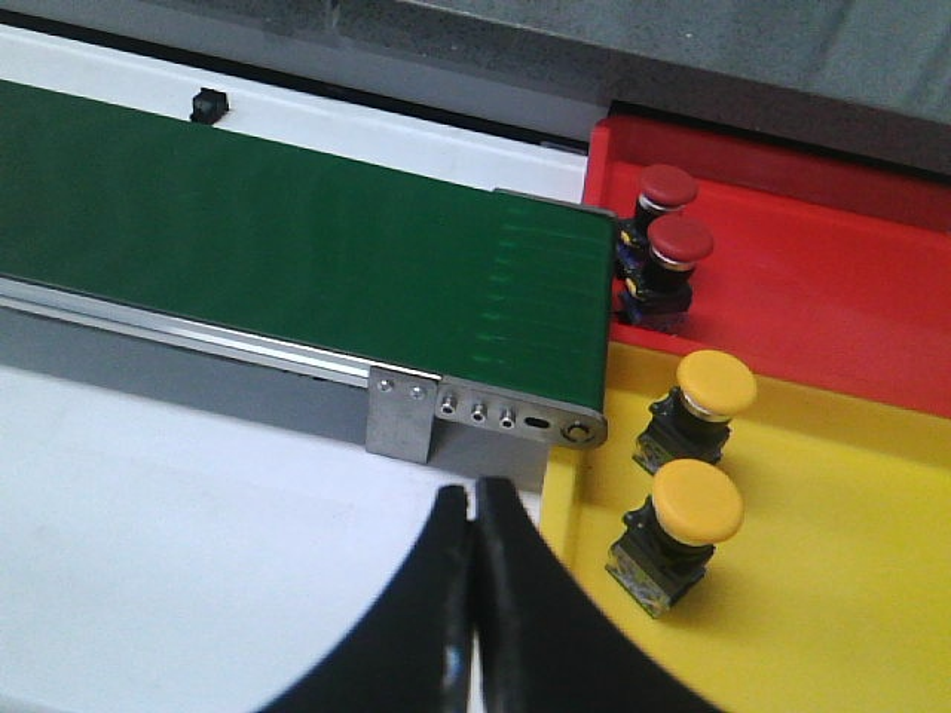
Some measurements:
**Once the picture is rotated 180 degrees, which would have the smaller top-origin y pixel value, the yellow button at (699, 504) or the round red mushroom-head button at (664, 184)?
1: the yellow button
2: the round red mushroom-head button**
1

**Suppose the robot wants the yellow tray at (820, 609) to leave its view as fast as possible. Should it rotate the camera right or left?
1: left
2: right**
1

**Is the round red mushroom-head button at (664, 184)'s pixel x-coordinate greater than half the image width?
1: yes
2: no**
1

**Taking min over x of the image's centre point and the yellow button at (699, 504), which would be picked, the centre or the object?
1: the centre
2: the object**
1

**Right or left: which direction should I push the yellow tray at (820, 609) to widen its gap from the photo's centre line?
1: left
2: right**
2

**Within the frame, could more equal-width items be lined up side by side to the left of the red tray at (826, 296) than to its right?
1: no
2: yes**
2

